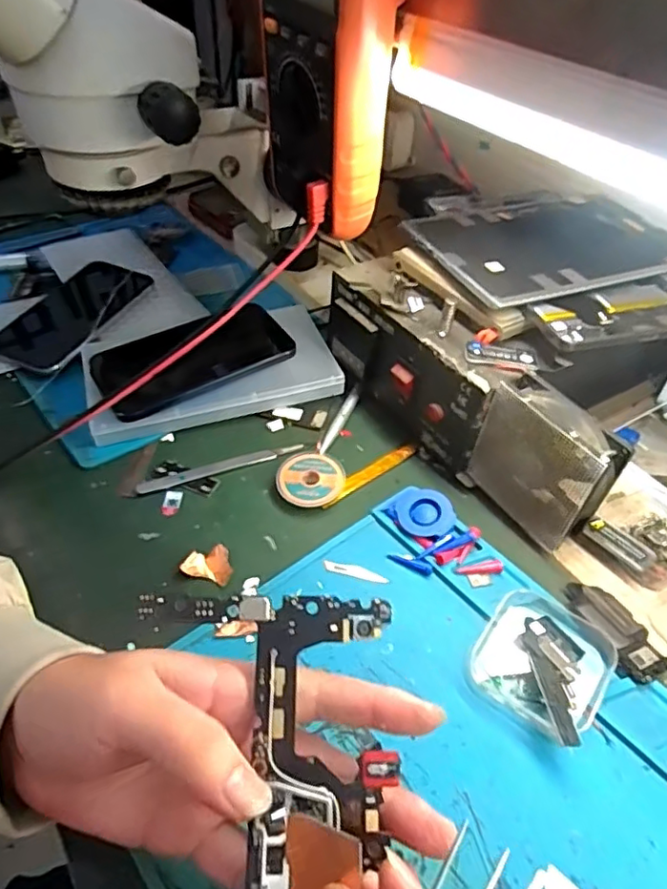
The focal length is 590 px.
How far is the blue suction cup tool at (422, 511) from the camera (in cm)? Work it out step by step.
Edges: (396, 514), (456, 514)
True size parallel to the image plane ≈ 3.9 cm
Apparent size = 456 - 396 = 60 px
Depth = focal length * true size / apparent size = 590 * 3.9 / 60 = 38.4 cm
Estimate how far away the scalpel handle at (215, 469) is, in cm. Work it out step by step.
Edges: (133, 491), (299, 449)
True size parallel to the image plane ≈ 12.0 cm
Apparent size = sqrt((299 - 133)^2 + (491 - 449)^2) = 171 px
Depth = focal length * true size / apparent size = 590 * 12.0 / 171 = 41.4 cm
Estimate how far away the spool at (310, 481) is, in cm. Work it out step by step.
Edges: (274, 480), (346, 480)
True size parallel to the image plane ≈ 4.9 cm
Apparent size = 346 - 274 = 72 px
Depth = focal length * true size / apparent size = 590 * 4.9 / 72 = 40.2 cm
